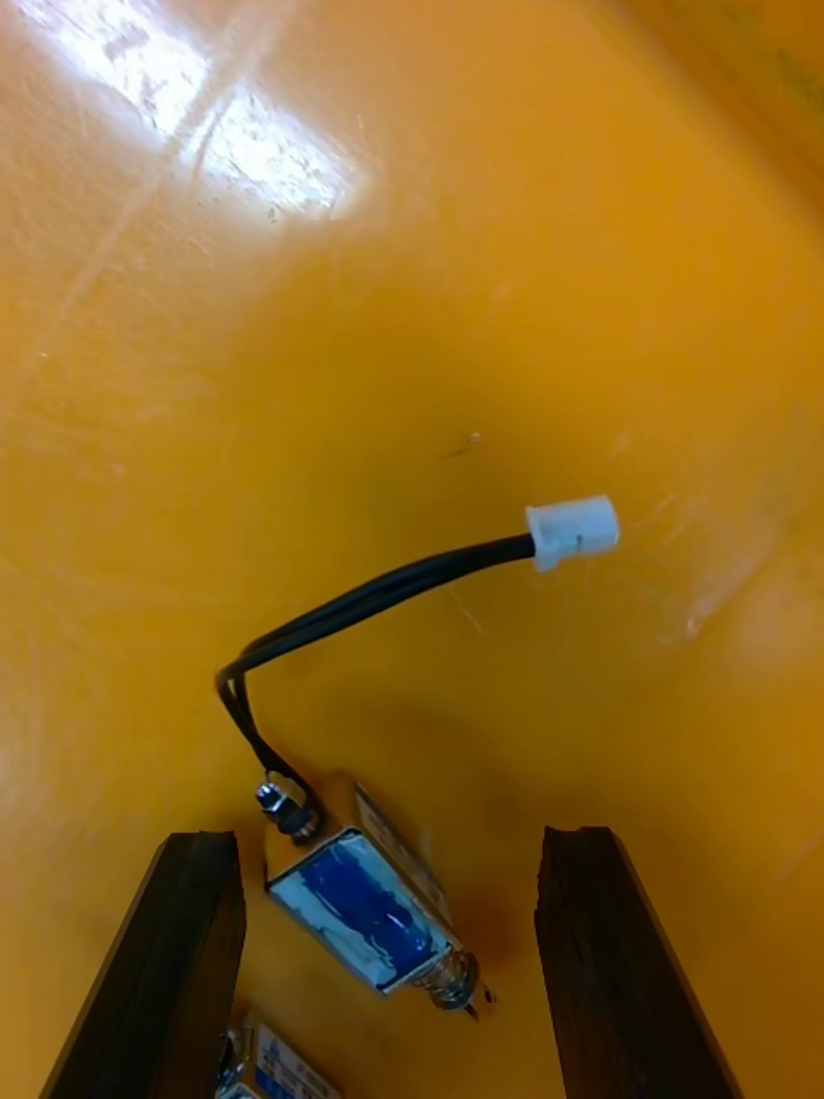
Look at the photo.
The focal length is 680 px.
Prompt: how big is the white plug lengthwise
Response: around 0.013 m

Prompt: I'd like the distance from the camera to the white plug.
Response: Looks like 0.102 m.

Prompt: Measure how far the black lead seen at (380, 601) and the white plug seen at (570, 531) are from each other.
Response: Roughly 0.031 m in a straight line.

